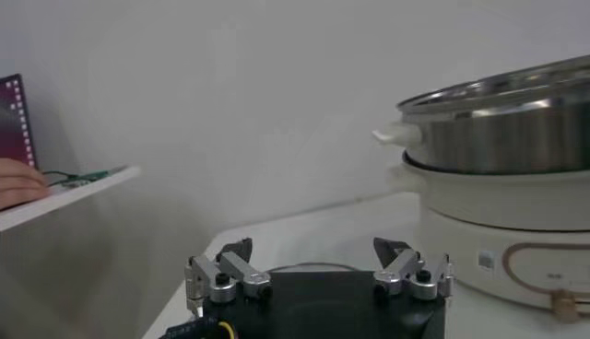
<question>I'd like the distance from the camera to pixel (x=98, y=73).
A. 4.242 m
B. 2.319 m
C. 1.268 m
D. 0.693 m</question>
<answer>D.</answer>
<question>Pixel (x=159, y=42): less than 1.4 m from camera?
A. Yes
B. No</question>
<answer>A.</answer>
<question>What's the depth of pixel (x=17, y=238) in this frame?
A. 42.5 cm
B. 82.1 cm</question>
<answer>B.</answer>
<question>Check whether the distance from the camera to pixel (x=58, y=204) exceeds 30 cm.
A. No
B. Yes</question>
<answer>B.</answer>
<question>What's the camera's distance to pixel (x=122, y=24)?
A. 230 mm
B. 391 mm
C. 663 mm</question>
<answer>C.</answer>
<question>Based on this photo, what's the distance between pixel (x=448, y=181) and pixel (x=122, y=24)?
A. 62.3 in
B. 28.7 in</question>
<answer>B.</answer>
